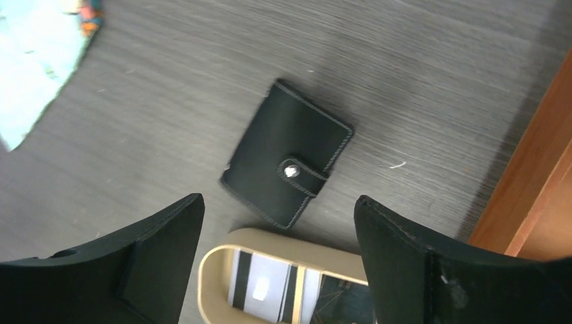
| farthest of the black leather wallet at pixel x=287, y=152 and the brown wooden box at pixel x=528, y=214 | The black leather wallet. |
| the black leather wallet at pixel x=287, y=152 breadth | 7.7 cm. |
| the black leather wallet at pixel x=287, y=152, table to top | 2.7 cm. |
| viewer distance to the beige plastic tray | 27.6 cm. |
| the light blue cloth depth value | 29.3 cm. |
